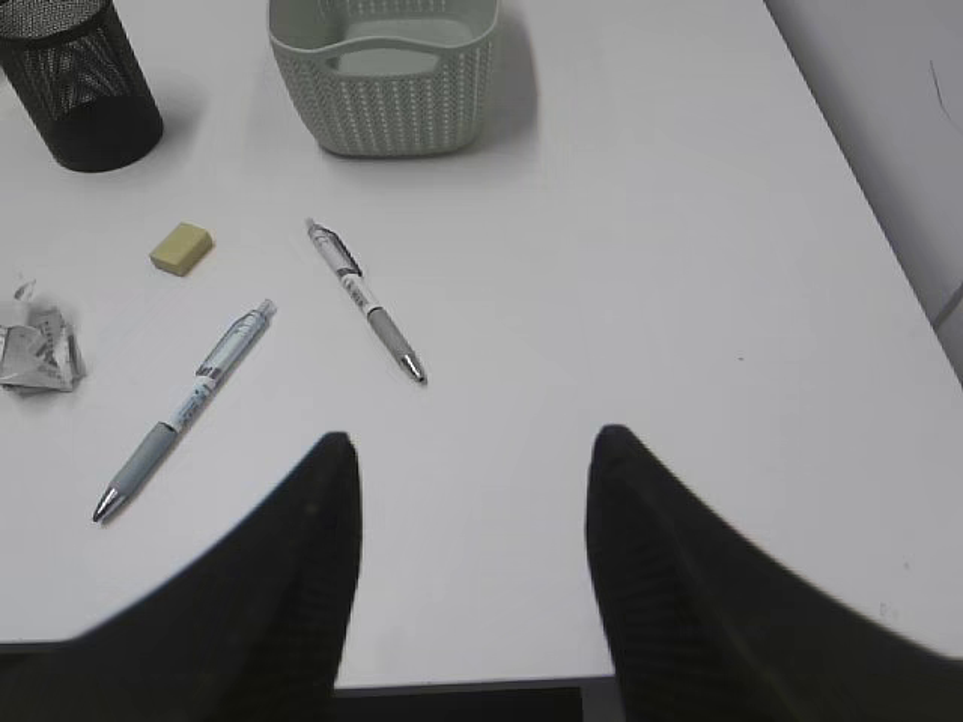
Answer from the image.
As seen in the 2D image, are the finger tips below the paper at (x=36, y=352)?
Yes.
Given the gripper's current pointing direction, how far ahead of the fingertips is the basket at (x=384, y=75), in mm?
The basket at (x=384, y=75): 377mm.
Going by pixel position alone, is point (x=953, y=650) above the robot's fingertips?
No.
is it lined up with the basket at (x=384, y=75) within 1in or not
No
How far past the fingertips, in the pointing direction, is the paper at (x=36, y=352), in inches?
The paper at (x=36, y=352): 10.3in.
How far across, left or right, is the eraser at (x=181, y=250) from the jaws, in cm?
Best guess: 17.3cm to the left.
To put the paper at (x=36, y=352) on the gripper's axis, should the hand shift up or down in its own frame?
Go down.
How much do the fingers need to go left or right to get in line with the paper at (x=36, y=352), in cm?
Something like 22.9cm to the left.
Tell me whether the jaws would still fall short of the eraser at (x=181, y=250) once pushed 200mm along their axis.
Yes
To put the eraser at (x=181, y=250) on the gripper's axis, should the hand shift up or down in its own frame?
The gripper should go down.
